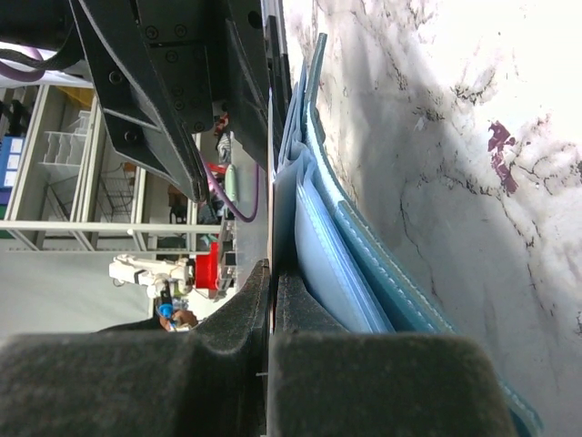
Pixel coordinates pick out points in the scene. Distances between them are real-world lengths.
Between the spot at pixel (91, 310) and the spot at pixel (322, 160), the distance is 109 inches.
Of the spot at pixel (322, 160) and the spot at pixel (91, 310), the one sitting further away is the spot at pixel (91, 310).
The scene depth at the spot at pixel (566, 354) is 4 inches.
The camera is separated from the spot at pixel (18, 168) by 79 inches.
The estimated distance from the spot at pixel (190, 44) to the spot at pixel (566, 354) is 8 inches.
The depth of the spot at pixel (404, 228) is 7 inches.
